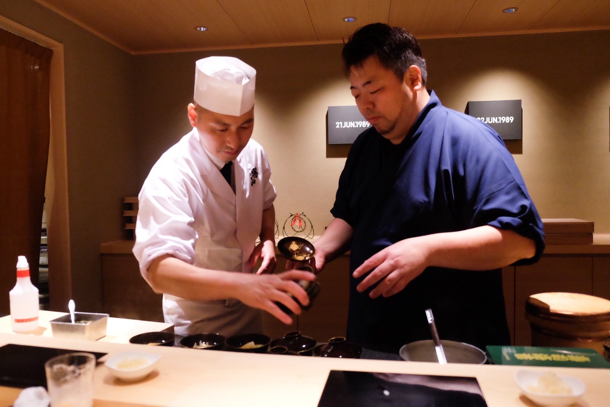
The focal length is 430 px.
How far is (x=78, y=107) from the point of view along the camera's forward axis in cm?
327

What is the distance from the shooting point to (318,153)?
12.6ft

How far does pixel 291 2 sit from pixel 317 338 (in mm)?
2492

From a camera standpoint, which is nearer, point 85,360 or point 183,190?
point 85,360

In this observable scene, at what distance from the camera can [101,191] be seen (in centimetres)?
354

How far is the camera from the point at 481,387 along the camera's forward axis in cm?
91

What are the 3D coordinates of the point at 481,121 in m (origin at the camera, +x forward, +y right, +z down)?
(1.58, 0.65, -0.30)

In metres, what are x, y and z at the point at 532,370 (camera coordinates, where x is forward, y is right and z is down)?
(0.96, 0.51, 0.38)

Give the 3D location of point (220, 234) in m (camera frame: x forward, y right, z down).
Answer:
(1.75, -0.35, 0.13)

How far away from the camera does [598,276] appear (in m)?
3.08

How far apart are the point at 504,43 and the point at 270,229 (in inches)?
109

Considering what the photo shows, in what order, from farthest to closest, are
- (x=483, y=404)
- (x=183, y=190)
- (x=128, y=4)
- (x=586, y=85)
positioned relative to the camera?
(x=586, y=85) > (x=128, y=4) > (x=183, y=190) > (x=483, y=404)

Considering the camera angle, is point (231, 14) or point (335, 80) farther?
point (335, 80)

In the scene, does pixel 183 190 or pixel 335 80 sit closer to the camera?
pixel 183 190

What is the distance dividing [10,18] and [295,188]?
7.73 ft

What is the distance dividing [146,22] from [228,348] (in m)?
2.89

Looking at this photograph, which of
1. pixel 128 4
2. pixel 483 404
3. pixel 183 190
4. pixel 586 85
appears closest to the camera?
pixel 483 404

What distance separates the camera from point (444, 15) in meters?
3.17

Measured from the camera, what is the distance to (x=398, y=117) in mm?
1567

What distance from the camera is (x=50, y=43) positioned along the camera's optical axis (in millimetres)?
3002

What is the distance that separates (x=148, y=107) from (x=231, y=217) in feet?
8.94

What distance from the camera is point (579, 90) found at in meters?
3.51

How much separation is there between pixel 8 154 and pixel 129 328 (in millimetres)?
1823
